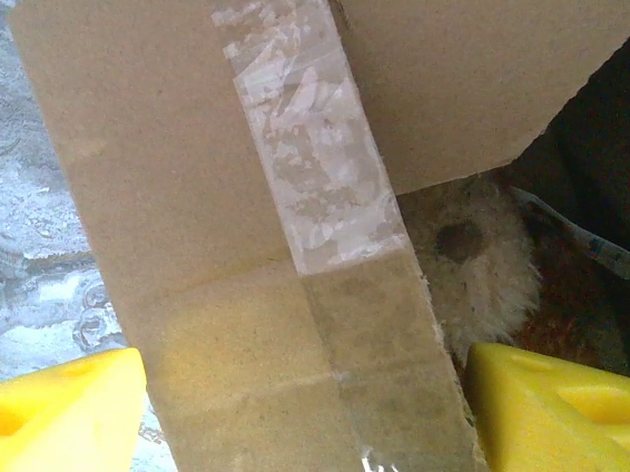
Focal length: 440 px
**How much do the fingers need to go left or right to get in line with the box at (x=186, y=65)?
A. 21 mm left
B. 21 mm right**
A.

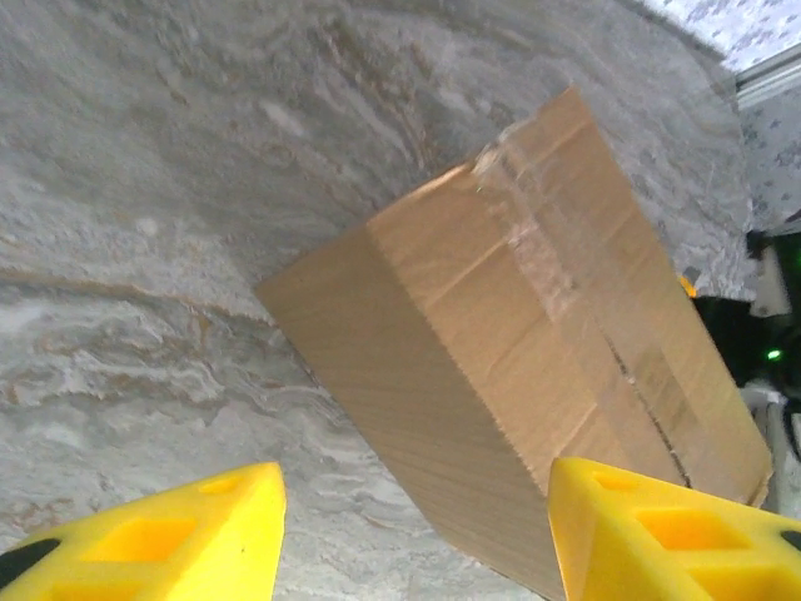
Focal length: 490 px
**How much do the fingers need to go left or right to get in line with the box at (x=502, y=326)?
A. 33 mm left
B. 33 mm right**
B.

